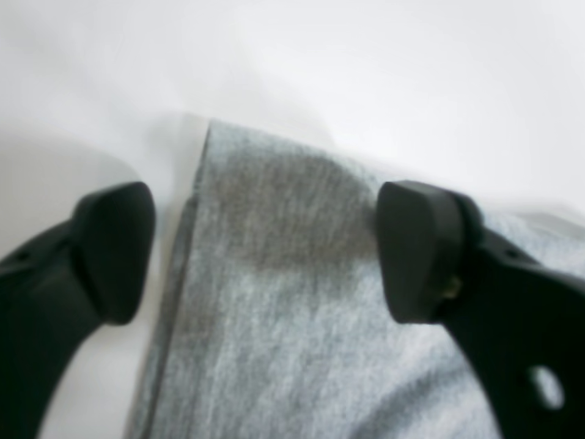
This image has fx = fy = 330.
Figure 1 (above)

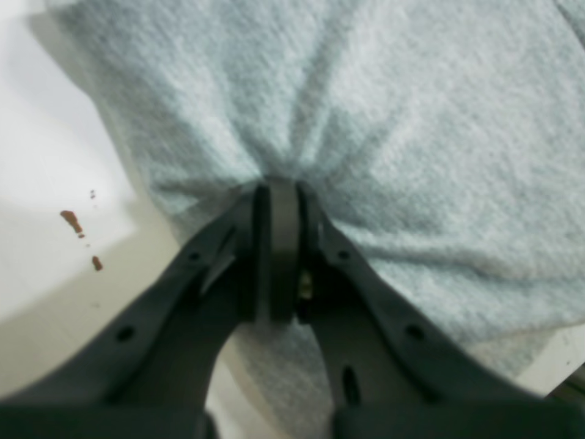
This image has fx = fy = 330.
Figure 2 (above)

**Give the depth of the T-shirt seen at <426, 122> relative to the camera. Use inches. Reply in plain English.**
From the viewpoint of this photo, the T-shirt seen at <426, 122> is 5.5 inches away.

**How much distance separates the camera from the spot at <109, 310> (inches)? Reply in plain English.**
The distance from the camera to the spot at <109, 310> is 4.4 inches.

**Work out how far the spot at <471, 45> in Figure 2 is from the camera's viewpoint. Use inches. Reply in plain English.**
The photo places the spot at <471, 45> in Figure 2 at a depth of 5.9 inches.

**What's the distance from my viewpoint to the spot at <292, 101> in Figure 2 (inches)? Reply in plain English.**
The range from the camera to the spot at <292, 101> in Figure 2 is 4.6 inches.

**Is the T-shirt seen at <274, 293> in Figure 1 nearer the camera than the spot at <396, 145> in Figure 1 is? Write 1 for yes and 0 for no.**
1

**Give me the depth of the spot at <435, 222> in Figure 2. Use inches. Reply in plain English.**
The spot at <435, 222> in Figure 2 has a depth from the camera of 5.0 inches.

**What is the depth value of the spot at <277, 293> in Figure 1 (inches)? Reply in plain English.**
The spot at <277, 293> in Figure 1 sits 5.2 inches from the camera.

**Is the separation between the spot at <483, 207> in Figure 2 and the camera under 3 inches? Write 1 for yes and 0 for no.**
0

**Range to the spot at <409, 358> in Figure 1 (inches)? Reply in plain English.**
The range from the camera to the spot at <409, 358> in Figure 1 is 5.7 inches.

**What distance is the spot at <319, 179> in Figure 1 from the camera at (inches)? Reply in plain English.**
The range from the camera to the spot at <319, 179> in Figure 1 is 5.3 inches.

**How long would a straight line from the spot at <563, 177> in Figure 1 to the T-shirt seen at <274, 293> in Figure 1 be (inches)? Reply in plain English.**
The estimated distance from the T-shirt seen at <274, 293> in Figure 1 to the spot at <563, 177> in Figure 1 is 6.2 inches.

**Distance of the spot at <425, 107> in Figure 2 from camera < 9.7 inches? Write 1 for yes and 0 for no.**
1

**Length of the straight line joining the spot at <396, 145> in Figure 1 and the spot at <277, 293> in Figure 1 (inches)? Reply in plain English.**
distance from the spot at <396, 145> in Figure 1 to the spot at <277, 293> in Figure 1 is roughly 3.4 inches

